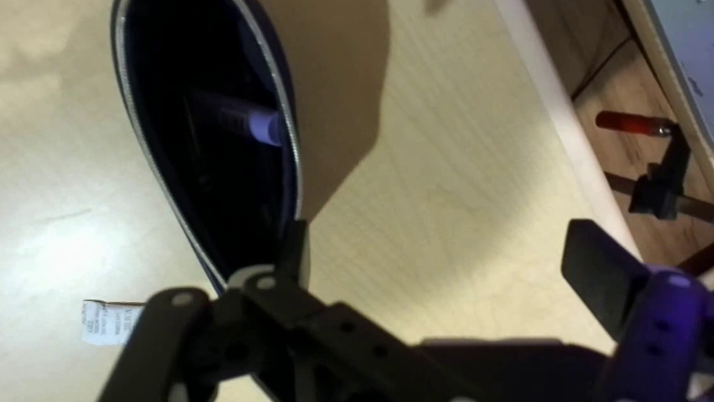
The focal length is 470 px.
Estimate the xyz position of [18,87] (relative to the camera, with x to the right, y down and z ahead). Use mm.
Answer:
(-211, -71, 291)

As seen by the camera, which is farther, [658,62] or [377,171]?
[658,62]

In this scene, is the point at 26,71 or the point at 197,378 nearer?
the point at 197,378

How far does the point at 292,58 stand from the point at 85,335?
249mm

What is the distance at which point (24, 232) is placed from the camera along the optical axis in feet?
1.038

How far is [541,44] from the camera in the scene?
34.0 cm

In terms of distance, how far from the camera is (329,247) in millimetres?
357

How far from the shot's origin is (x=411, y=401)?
0.236ft

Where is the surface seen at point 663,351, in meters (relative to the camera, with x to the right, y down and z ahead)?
(0.055, 0.027, 0.087)

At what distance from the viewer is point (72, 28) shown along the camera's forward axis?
11.30 inches

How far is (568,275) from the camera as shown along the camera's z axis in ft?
0.530

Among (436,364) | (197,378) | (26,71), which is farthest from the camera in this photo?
(26,71)

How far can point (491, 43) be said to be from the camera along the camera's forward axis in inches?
13.10

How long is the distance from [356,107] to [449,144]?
75 millimetres

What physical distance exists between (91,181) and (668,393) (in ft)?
1.094

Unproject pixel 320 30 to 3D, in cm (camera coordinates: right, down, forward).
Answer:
(-2.4, -11.3, 31.1)

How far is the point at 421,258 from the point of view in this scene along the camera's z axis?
373mm

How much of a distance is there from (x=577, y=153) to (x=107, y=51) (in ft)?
1.124

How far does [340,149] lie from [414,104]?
2.41 inches

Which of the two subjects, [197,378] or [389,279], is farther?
[389,279]

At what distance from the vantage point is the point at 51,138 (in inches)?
11.92

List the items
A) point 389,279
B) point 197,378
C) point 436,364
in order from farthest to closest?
point 389,279 → point 197,378 → point 436,364

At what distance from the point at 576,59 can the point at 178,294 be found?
1.441 meters
